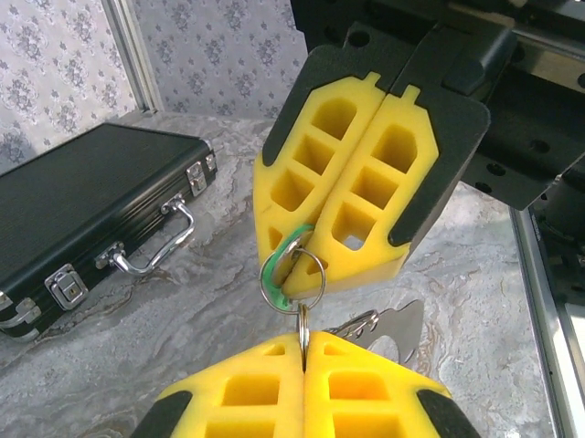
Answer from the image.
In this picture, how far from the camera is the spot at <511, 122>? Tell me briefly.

The spot at <511, 122> lies at roughly 4.3 inches from the camera.

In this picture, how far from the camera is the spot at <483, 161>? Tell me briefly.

The spot at <483, 161> lies at roughly 4.9 inches from the camera.

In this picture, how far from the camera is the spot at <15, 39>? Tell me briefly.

The spot at <15, 39> lies at roughly 22.0 inches from the camera.

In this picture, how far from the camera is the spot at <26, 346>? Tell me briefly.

The spot at <26, 346> lies at roughly 12.4 inches from the camera.

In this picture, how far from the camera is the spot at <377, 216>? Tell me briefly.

The spot at <377, 216> lies at roughly 3.7 inches from the camera.

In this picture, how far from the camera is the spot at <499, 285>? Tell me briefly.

The spot at <499, 285> lies at roughly 13.2 inches from the camera.

